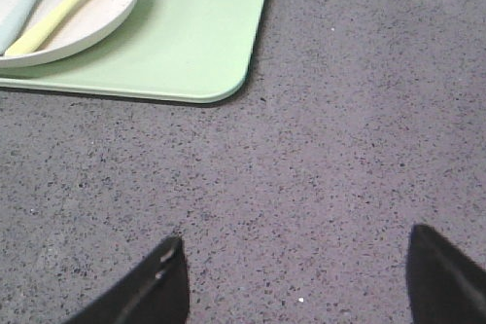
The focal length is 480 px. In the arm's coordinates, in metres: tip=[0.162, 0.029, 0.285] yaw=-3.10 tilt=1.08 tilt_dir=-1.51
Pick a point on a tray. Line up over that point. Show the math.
Tray: at (182, 49)
Going straight down, the gripper lands: below the picture
Gap right in the picture ~ -0.110 m
Gap up in the picture ~ 0.293 m
Picture right, in the arm's axes = (cos(yaw), sin(yaw)) = (cos(-3.10), sin(-3.10)) = (-0.999, -0.042)
Picture up, in the arm's axes = (-sin(yaw), cos(yaw)) = (0.042, -0.999)
Move = gap right * picture right + gap up * picture up = -0.110 * (-0.999, -0.042) + 0.293 * (0.042, -0.999) = (0.122, -0.288) m
Goal = tip + move = (0.162, 0.029) + (0.122, -0.288) = (0.284, -0.259) m
Distance to move = sqrt(0.122**2 + (-0.288)**2) = 0.313 m
Lined up already (within 0.02 m)? 0.313 >= 0.02, so no
